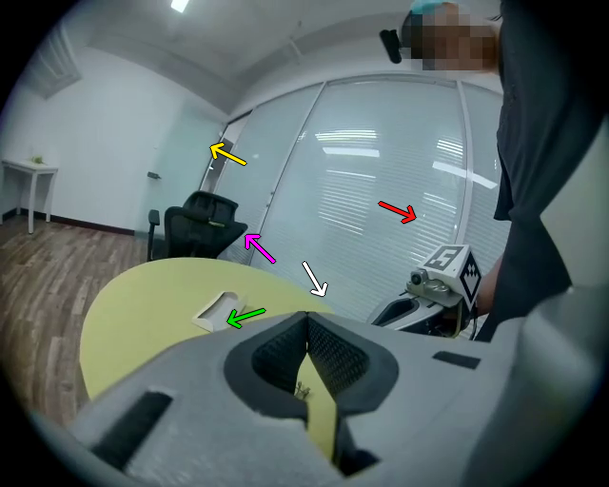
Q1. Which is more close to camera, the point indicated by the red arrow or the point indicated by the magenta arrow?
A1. The point indicated by the red arrow

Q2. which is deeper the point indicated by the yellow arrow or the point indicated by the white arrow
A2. The point indicated by the yellow arrow

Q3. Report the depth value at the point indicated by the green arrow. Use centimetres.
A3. 29.7 cm

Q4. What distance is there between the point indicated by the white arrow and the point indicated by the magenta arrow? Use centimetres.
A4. 73.1 cm

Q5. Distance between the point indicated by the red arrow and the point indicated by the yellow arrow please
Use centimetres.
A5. 296.5 cm

